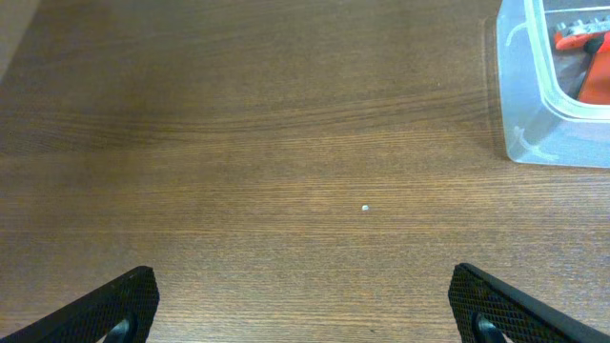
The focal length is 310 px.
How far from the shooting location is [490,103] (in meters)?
0.280

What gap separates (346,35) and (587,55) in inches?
8.85

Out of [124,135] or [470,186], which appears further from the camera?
[124,135]

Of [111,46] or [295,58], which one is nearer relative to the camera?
[295,58]

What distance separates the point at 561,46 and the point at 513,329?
12.56 inches

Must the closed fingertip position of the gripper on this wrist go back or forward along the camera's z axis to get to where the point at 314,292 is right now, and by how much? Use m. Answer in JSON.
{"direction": "forward", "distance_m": 0.159}

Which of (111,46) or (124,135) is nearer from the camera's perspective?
(124,135)

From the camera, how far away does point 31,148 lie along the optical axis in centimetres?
39.6

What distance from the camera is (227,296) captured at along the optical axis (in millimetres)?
269

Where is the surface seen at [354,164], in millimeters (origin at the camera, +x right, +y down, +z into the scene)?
(44, -8, 288)

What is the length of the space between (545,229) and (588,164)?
6.2 centimetres

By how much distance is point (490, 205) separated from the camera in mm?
248

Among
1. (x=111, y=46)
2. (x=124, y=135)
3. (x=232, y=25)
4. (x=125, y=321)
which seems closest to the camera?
(x=125, y=321)

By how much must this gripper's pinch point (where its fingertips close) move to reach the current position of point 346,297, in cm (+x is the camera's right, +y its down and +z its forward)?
(3.3, 6.7, 15.2)

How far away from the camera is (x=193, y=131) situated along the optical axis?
1.131ft

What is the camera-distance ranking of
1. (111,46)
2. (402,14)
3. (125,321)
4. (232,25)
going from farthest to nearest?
1. (111,46)
2. (232,25)
3. (402,14)
4. (125,321)

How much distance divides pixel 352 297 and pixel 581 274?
0.164m

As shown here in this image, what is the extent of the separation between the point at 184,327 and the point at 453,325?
0.219 m

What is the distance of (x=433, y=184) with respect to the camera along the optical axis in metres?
0.265

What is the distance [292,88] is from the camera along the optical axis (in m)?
0.337

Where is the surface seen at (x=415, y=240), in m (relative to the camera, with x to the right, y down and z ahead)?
(0.089, 0.055, 0.251)

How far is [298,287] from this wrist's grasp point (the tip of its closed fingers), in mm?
174

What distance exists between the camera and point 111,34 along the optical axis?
45.0 centimetres

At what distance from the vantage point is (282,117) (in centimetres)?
32.5

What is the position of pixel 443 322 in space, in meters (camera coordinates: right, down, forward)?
(0.101, 0.110, 0.226)

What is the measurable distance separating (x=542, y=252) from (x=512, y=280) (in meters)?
0.031

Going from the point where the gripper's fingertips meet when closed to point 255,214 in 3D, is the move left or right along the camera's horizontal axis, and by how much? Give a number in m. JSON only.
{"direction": "left", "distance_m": 0.046}
